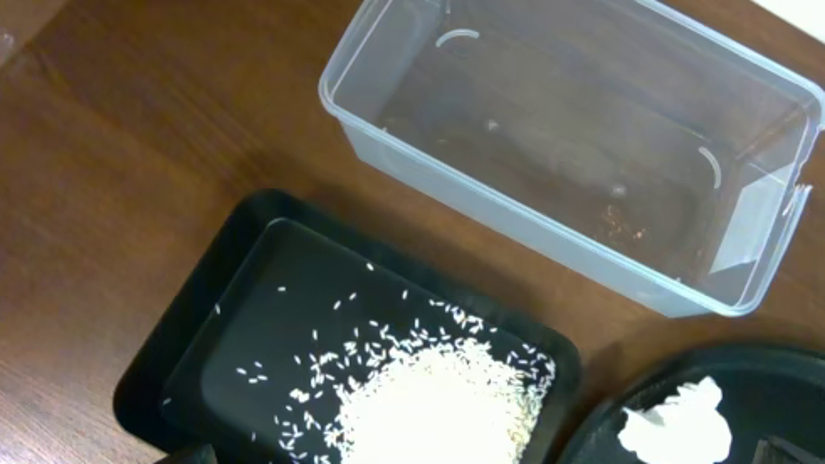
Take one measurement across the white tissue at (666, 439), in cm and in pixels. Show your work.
True size ≈ 6.4 cm
Edges: (635, 452), (721, 417)
Size in pixels = √((721 − 635)² + (452 − 417)²) = 93 px
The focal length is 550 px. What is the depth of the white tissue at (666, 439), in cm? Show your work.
Depth = focal length × true size ÷ size in pixels = 550 × 6.4 ÷ 93 = 37.8 cm
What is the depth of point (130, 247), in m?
0.407
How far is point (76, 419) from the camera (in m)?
0.377
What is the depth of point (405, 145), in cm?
34.3
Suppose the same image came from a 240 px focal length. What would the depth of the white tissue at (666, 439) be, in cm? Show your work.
Depth = focal length × true size ÷ size in pixels = 240 × 6.4 ÷ 93 = 16.5 cm
